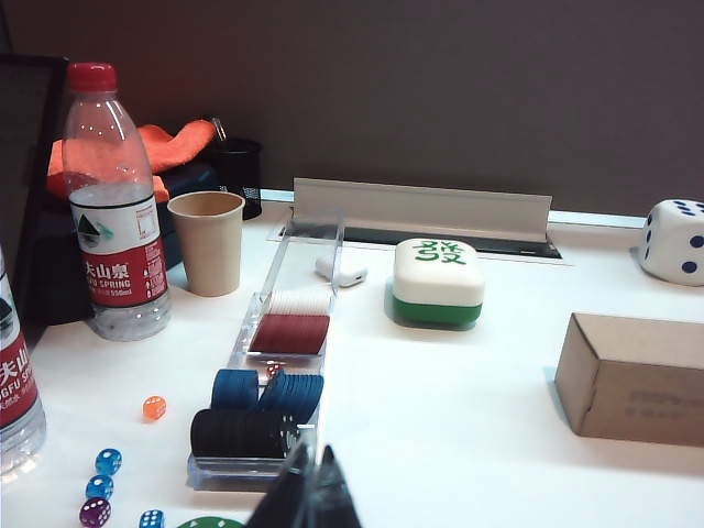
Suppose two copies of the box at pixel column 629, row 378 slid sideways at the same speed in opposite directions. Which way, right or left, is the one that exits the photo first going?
right
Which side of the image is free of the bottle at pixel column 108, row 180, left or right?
right
